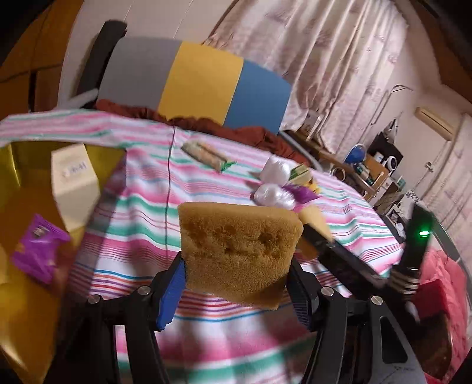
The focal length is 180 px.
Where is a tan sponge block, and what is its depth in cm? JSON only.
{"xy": [238, 251], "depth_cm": 9.6}
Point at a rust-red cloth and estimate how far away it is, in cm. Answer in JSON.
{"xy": [259, 138], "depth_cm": 68.3}
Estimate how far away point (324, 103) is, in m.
1.137
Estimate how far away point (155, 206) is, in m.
0.208
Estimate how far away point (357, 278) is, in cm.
11.1
